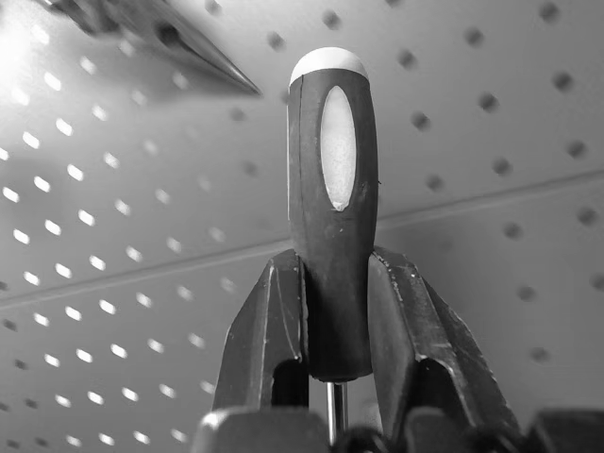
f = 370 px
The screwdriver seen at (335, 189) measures 1.9 cm across.
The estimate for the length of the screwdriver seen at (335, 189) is 9.5 cm.
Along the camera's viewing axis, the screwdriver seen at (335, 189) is 8.7 cm out.
